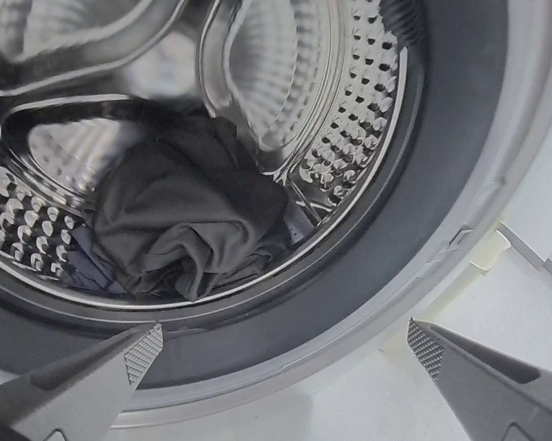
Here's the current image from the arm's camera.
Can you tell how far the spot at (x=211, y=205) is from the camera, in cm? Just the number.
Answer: 21.4
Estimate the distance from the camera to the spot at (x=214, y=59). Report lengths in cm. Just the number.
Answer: 26.5
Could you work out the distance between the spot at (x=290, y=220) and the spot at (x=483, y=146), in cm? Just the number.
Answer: 16.8
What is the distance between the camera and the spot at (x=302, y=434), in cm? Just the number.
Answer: 41.7
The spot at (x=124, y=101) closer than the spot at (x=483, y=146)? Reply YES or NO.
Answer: NO.
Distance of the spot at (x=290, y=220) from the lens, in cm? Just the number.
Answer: 24.3
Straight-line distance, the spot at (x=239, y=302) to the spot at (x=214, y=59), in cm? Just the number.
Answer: 26.4
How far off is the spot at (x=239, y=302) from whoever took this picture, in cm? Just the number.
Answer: 22.4
